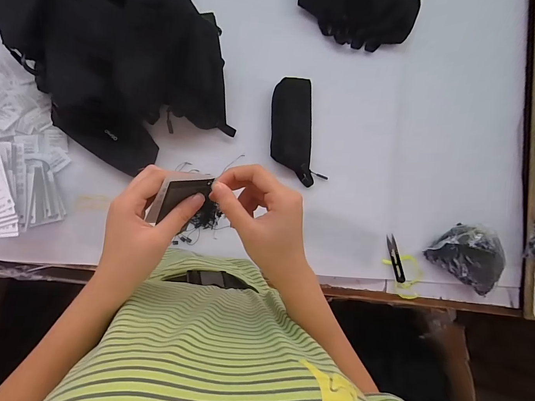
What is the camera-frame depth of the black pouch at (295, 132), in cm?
62.0
